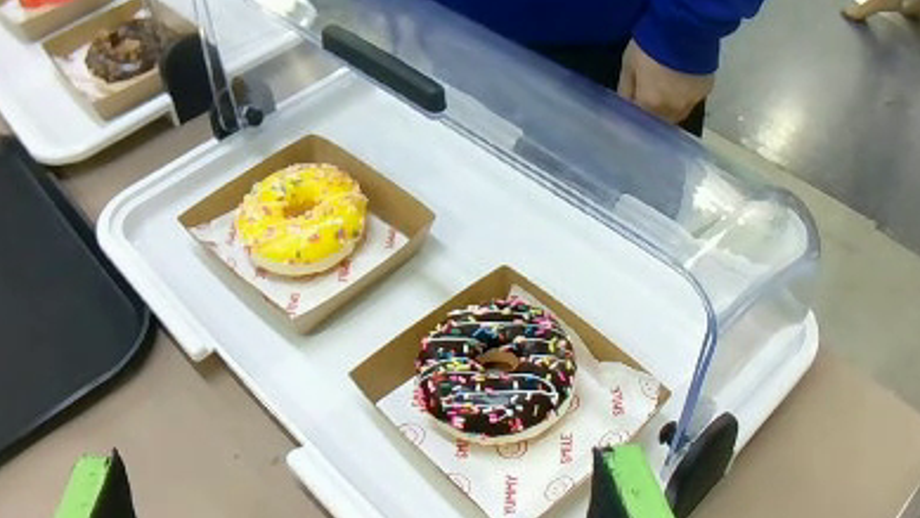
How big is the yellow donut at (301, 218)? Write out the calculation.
Physical size ≈ 9.1 cm
Edges: (237, 219), (363, 219)
Size in pixels = 363 − 237 = 126 px
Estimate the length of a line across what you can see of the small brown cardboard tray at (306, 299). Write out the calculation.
Physical size ≈ 12.4 cm
Edges: (246, 285), (365, 166)
Size in pixels = √((365 − 246)² + (285 − 166)²) = 168 px
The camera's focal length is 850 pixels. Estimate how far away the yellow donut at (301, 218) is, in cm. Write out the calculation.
Depth = focal length × physical size ÷ size in pixels = 850 × 9.1 ÷ 126 = 61.4 cm
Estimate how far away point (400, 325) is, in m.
0.55
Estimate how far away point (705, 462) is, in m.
0.41
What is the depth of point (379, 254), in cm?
59.1
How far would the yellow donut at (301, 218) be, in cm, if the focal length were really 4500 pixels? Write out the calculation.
Depth = focal length × physical size ÷ size in pixels = 4500 × 9.1 ÷ 126 = 325.0 cm
